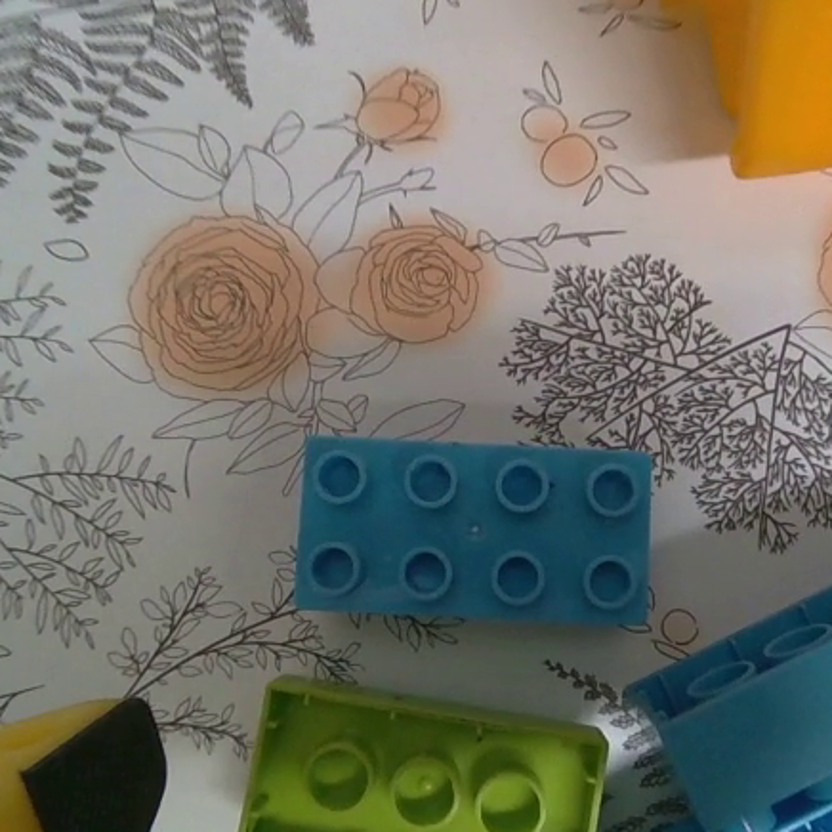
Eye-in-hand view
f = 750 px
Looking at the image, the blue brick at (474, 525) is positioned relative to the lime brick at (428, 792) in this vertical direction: up.
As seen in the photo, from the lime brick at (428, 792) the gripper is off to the right.
